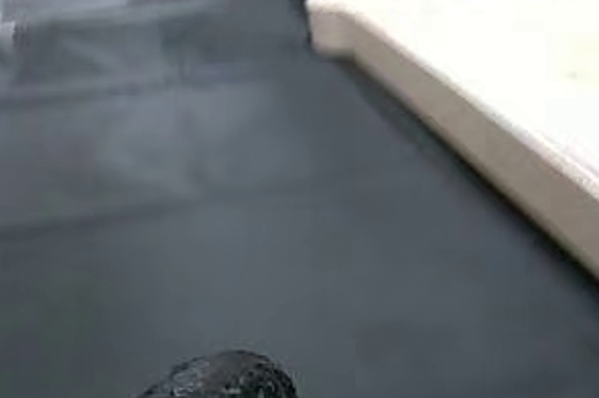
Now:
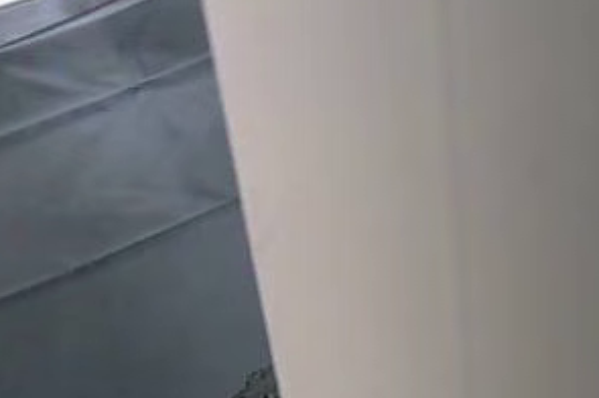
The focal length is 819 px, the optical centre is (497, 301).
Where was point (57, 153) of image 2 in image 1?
[85, 118]
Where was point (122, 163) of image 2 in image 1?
[140, 140]
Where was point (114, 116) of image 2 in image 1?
[144, 100]
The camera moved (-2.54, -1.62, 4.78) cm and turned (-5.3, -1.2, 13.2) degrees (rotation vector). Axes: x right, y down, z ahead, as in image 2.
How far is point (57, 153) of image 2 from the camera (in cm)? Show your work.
Same point in image 1: (85, 118)
Lens distortion: too large to triangulate
Depth by eye ≈ 46.1 cm
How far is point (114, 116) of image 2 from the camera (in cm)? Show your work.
Same point in image 1: (144, 100)
Lens distortion: small
With the camera's turn undone = (144, 100) rotated by (5.3, 1.2, -13.2) degrees = (111, 107)
Parallax in y = 107 - 116 = -9 px, too small to triangulate
Depth by eye ≈ 48.6 cm
